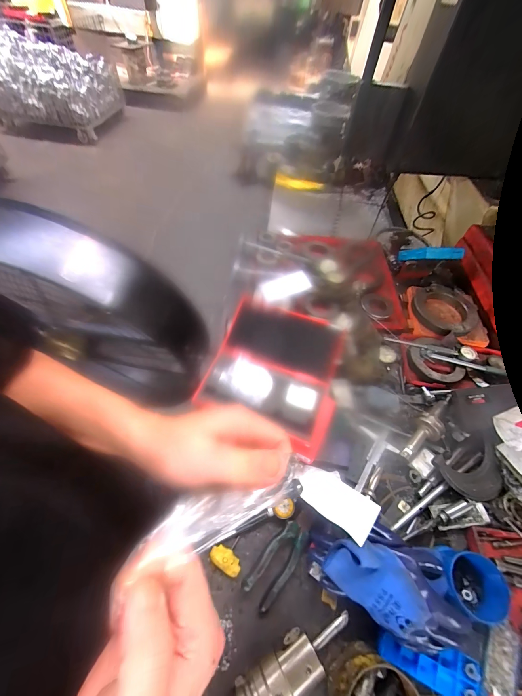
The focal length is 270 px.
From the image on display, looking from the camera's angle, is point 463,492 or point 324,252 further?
point 324,252

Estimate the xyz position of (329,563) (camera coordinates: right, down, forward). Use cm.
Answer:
(10.5, 33.0, 41.3)

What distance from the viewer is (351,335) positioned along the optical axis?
0.709 m

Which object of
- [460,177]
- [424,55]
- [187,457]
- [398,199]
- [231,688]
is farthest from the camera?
[398,199]

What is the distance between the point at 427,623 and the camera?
1.193ft

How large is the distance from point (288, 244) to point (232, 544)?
88.1 cm

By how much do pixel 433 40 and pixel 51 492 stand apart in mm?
1146

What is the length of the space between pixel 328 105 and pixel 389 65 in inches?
16.76

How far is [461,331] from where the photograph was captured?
0.695 metres

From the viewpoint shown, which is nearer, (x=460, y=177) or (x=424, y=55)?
(x=424, y=55)

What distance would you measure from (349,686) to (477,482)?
40.3 cm

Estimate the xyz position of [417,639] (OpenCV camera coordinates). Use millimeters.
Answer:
(213, 397, 367)

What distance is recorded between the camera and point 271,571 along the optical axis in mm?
456

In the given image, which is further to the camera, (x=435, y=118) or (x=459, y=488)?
(x=435, y=118)

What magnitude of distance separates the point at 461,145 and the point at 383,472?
0.996 meters

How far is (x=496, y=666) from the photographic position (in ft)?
1.260

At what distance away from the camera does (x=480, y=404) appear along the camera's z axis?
0.570 metres

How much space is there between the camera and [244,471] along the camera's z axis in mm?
203

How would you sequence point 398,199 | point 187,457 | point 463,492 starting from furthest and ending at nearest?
point 398,199 → point 463,492 → point 187,457

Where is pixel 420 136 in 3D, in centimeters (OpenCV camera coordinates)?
(49.2, -65.1, 83.4)

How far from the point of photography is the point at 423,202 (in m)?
1.419

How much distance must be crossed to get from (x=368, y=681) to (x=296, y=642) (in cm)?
10.4

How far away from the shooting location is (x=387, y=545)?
422 millimetres
